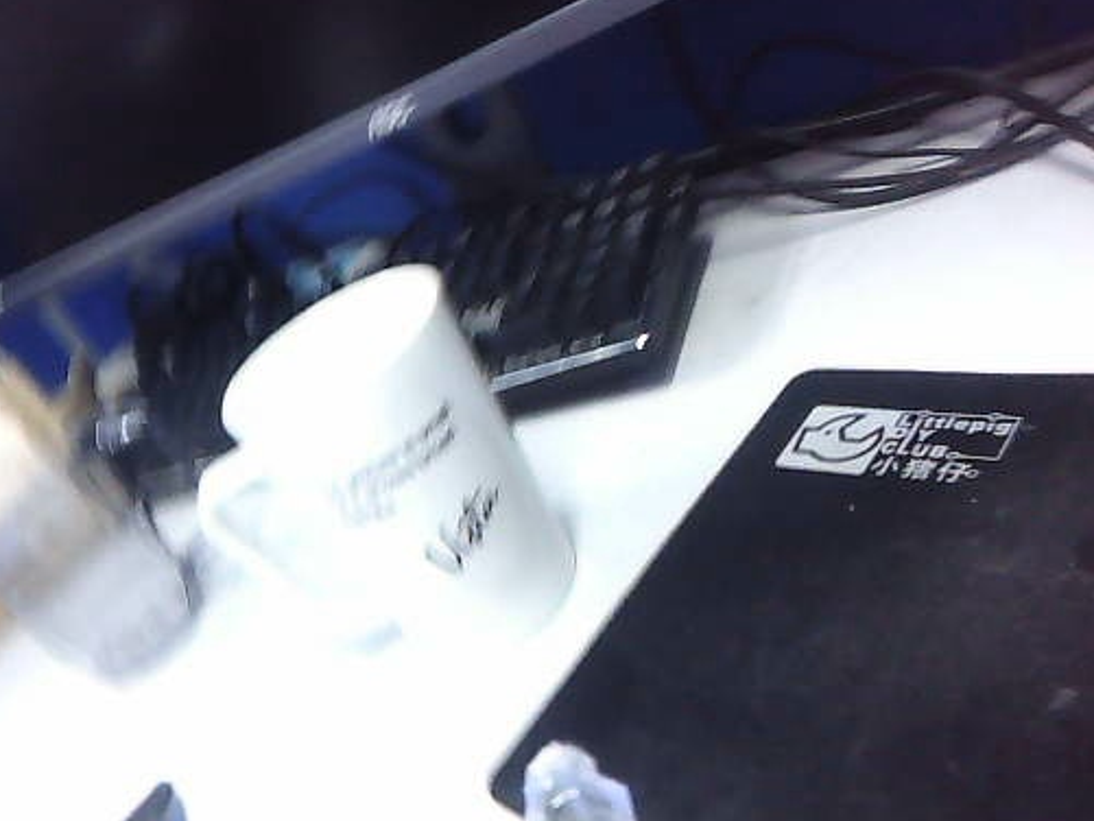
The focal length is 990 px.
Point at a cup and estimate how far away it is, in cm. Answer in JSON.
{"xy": [365, 422], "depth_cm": 30.1}
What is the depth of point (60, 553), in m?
0.452
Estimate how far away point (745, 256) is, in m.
0.500
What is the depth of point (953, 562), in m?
0.286
